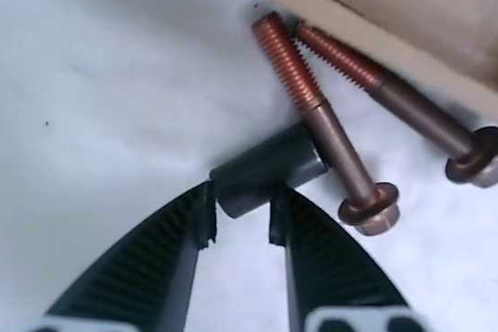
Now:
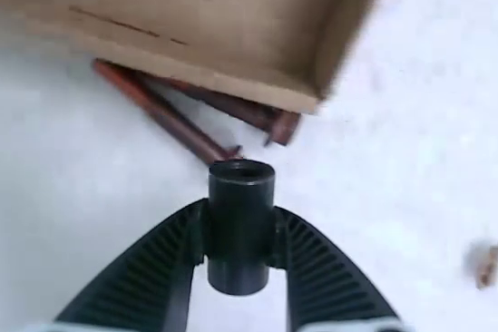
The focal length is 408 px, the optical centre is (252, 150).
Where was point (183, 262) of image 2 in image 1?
on the gripper
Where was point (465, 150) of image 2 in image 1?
out of view
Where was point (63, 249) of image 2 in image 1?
hidden
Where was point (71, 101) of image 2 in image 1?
[194, 69]
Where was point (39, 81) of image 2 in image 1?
[159, 34]
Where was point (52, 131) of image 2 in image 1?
[157, 103]
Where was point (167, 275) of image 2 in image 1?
on the gripper
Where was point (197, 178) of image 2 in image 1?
[323, 195]
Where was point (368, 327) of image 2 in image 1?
on the gripper
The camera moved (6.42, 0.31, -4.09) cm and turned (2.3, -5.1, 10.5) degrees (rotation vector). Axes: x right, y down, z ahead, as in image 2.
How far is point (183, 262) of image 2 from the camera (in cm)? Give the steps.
Same point in image 1: it moves with the camera, so can't triangulate
Depth ≈ 10.1 cm
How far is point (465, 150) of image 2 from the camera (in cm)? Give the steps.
Same point in image 1: out of view, so can't triangulate
Depth ≈ 16.7 cm
